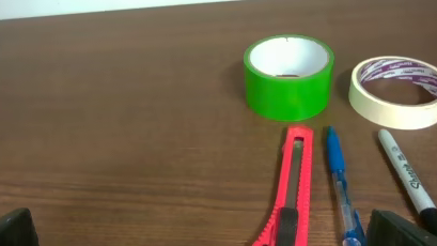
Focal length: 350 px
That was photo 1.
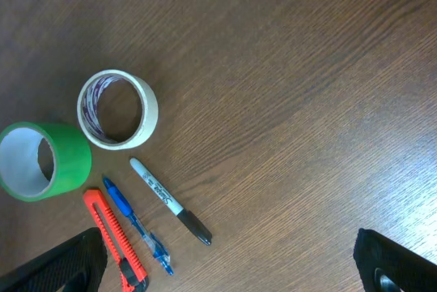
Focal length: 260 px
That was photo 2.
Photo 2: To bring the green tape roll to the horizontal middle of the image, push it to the right.
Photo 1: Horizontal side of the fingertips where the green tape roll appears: right
